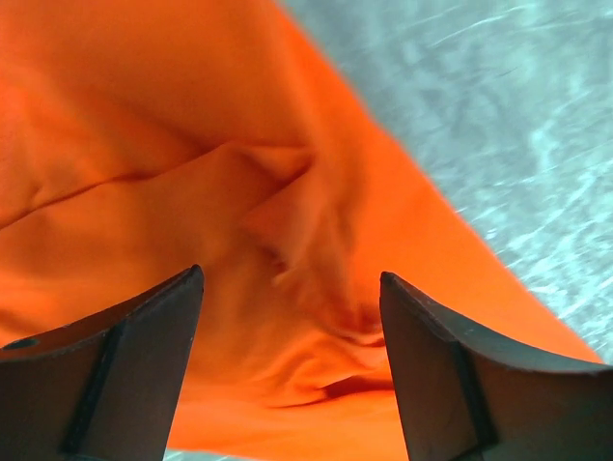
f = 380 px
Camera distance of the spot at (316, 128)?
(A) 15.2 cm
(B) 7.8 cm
(A)

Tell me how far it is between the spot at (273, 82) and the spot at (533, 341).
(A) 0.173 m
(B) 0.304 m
(B)

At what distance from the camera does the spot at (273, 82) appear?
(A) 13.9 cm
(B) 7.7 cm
(A)

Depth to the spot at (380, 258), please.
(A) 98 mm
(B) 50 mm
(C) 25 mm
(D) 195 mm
(D)

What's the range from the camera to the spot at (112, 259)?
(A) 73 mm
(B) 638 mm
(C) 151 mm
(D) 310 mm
(C)

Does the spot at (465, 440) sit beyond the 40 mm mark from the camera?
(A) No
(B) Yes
(B)

